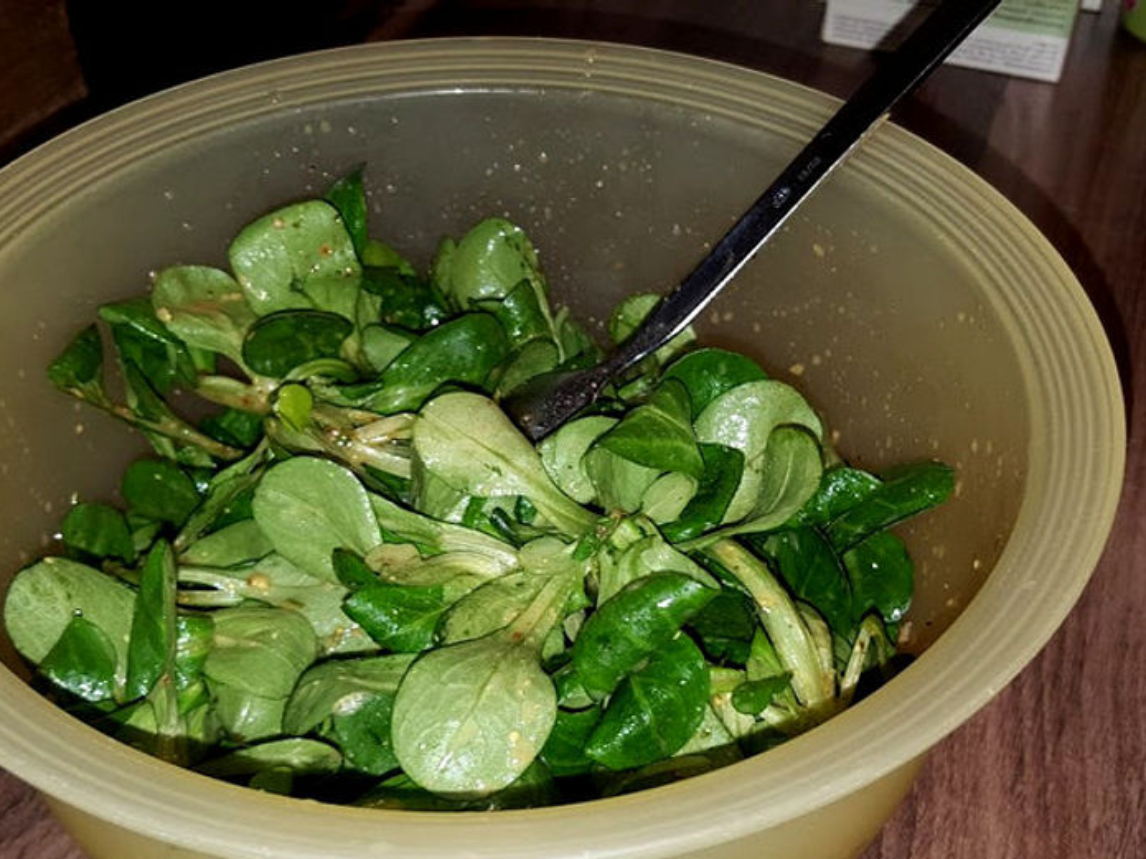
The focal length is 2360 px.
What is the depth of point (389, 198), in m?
0.589
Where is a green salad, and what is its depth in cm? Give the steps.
Pixel: (452, 535)
Edges: (70, 508), (907, 594)
Apparent span = sqrt((907 - 70)**2 + (594 - 508)**2) = 841 px
Actual span ~ 17.8 cm
Distance = focal length * actual span / apparent span = 2360 * 17.8 / 841 = 50.0 cm
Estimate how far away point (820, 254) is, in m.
0.552
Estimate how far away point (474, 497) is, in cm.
50.2
